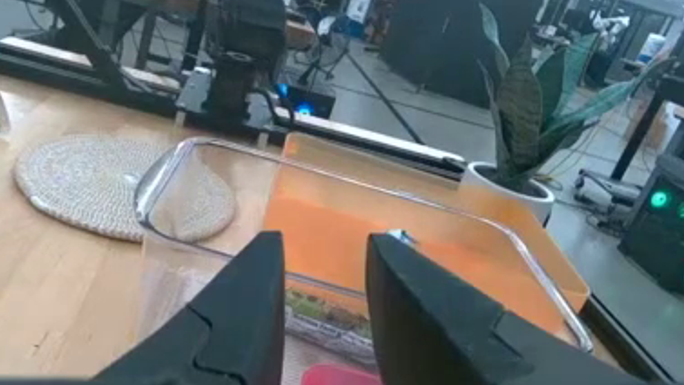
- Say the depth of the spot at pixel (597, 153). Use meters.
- The spot at pixel (597, 153) appears at a camera distance of 4.455 metres.
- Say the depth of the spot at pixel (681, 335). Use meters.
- The spot at pixel (681, 335) appears at a camera distance of 2.594 metres.
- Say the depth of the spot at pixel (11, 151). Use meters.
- The spot at pixel (11, 151) appears at a camera distance of 0.486 metres.
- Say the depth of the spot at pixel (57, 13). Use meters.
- The spot at pixel (57, 13) appears at a camera distance of 0.637 metres.
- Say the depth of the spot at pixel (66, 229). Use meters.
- The spot at pixel (66, 229) appears at a camera distance of 0.408 metres.
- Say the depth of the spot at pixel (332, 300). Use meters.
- The spot at pixel (332, 300) appears at a camera distance of 0.378 metres.
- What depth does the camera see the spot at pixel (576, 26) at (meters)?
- The spot at pixel (576, 26) is at a depth of 4.729 metres.
